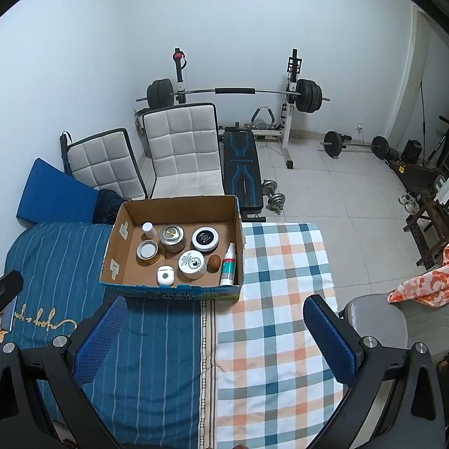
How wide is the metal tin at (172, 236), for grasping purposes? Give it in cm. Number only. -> 7
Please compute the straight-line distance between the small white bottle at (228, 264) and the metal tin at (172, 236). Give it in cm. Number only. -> 16
